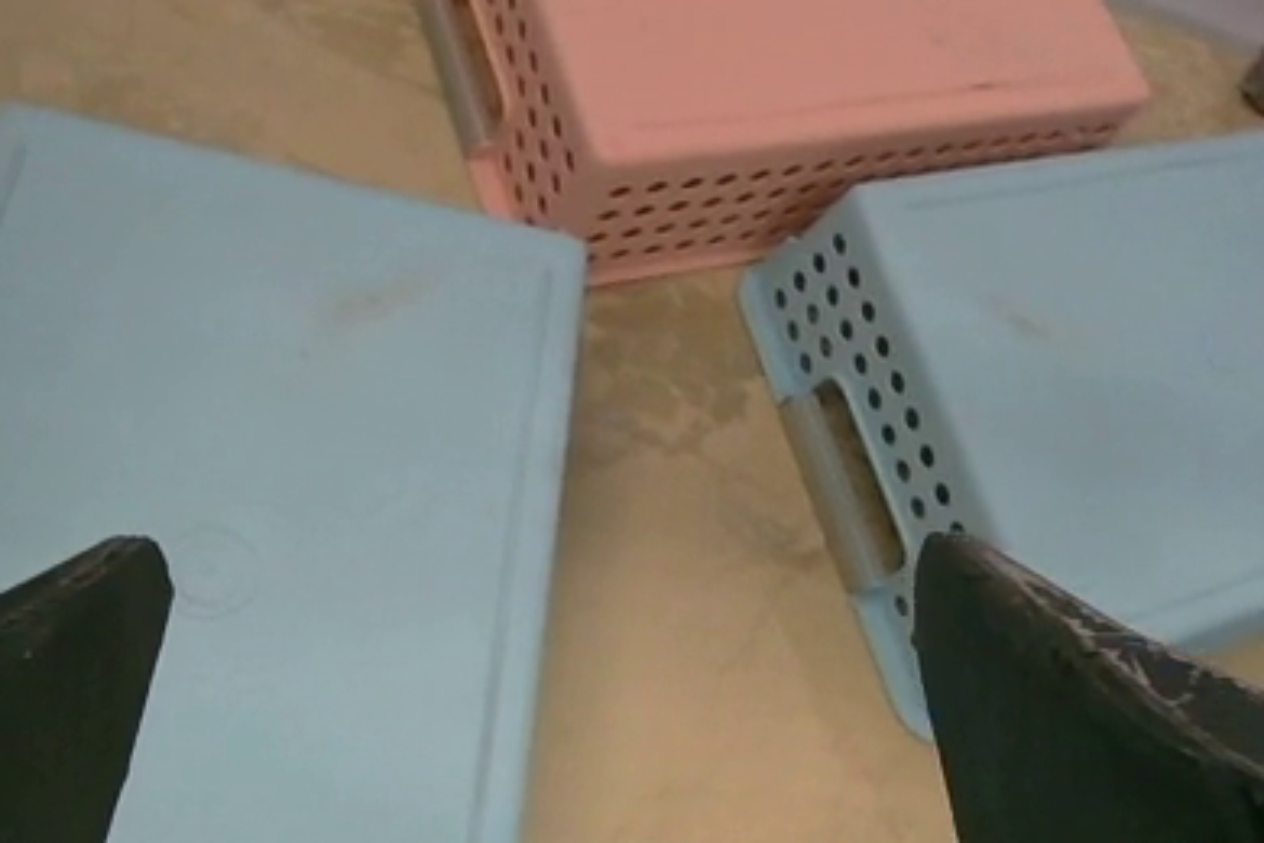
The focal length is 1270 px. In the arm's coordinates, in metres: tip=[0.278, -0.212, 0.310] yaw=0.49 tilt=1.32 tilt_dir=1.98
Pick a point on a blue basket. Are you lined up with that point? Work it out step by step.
Blue basket: at (299, 377)
Spot straight below the gripper: (320, 805)
Offset right in the picture ≈ -0.018 m
Offset up in the picture ≈ 0.119 m
Picture right, in the arm's axes = (cos(yaw), sin(yaw)) = (cos(0.49), sin(0.49)) = (0.882, 0.471)
Picture up, in the arm's axes = (-sin(yaw), cos(yaw)) = (-0.471, 0.882)
Move = offset right * picture right + offset up * picture up = -0.018 * (0.882, 0.471) + 0.119 * (-0.471, 0.882) = (-0.072, 0.096) m
Goal = tip + move = (0.278, -0.212) + (-0.072, 0.096) = (0.206, -0.116) m
Length of the move = sqrt((-0.072)^2 + 0.096^2) = 0.120 m
Lined up (within 0.02 m)? 0.120 >= 0.02, so no
